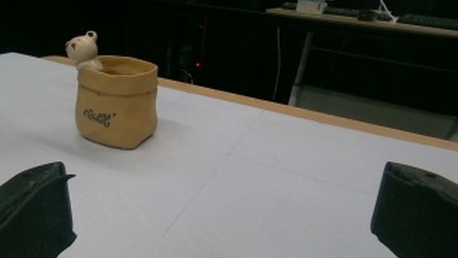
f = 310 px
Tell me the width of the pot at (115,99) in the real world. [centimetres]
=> 7.6cm
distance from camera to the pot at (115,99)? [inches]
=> 11.2in
